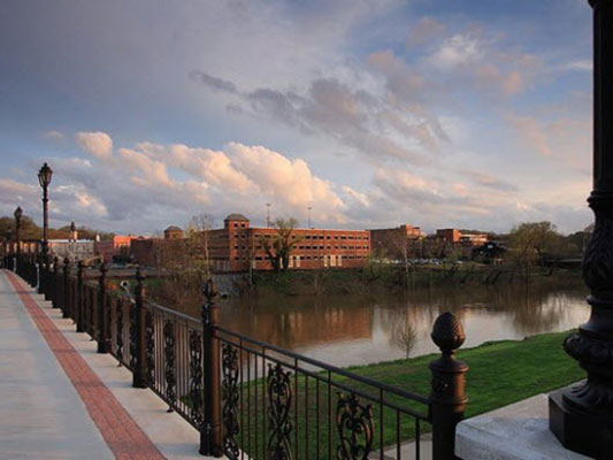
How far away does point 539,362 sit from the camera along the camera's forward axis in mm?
11595

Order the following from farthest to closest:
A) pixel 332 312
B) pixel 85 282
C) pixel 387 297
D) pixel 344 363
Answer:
pixel 387 297, pixel 332 312, pixel 344 363, pixel 85 282

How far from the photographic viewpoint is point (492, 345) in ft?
54.2

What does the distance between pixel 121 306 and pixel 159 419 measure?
8.46ft

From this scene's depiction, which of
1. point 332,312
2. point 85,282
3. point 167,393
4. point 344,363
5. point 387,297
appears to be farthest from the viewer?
point 387,297

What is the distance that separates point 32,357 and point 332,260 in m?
56.8

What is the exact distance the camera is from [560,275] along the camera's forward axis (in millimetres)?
50353

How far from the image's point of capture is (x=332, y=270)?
54.7m

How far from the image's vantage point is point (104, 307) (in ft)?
24.1

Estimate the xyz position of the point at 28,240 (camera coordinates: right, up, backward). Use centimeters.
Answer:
(-3535, -139, -5832)

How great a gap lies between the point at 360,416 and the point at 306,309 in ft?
102

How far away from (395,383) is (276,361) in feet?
26.1

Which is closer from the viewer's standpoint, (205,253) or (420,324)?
(420,324)

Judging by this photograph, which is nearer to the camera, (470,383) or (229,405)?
(229,405)

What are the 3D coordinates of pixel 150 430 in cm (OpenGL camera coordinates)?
(-144, -185, -423)

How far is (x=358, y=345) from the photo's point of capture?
766 inches

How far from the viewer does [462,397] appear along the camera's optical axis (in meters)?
1.76

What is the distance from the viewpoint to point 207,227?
168 ft

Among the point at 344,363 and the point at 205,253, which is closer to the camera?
the point at 344,363

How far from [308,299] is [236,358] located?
36714 mm

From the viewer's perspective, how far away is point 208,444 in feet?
12.2

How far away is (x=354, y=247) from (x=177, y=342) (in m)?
62.2

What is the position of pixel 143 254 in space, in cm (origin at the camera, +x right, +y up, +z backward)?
(-2268, -343, -6368)
